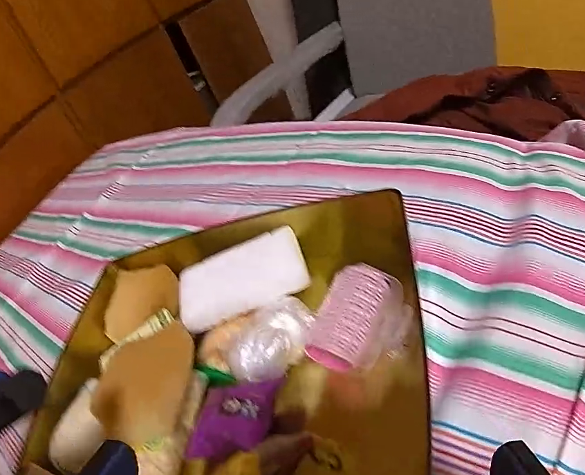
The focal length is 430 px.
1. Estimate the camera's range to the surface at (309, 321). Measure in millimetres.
273
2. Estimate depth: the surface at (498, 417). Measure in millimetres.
195
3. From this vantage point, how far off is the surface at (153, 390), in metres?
0.231
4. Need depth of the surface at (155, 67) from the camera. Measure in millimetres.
1121
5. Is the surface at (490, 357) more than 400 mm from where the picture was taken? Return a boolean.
False
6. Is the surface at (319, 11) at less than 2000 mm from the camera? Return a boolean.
True
